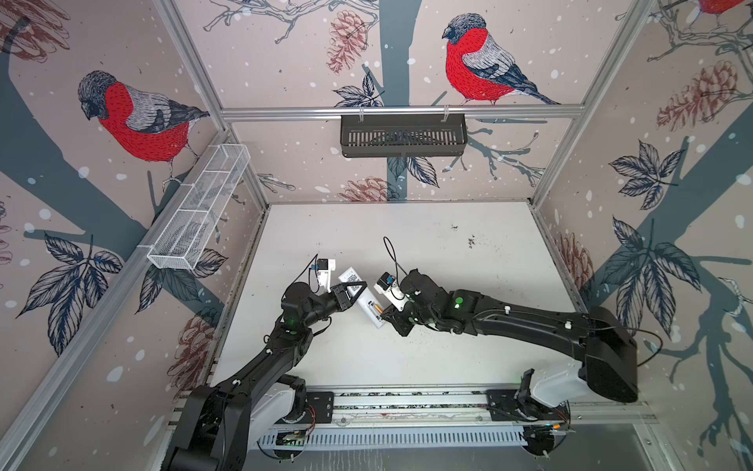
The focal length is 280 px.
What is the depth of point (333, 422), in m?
0.733
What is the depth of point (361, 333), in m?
0.887
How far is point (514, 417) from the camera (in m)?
0.724
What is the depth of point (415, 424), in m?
0.726
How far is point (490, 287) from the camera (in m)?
0.981
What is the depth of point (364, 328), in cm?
88.8
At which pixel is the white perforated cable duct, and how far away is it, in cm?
(399, 435), 71.2 cm
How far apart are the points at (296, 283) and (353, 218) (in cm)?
57.3
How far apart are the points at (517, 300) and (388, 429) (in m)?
0.558
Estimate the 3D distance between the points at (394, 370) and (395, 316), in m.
0.248
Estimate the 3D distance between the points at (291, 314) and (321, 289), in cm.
12.2
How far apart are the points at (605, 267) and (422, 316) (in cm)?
63.5
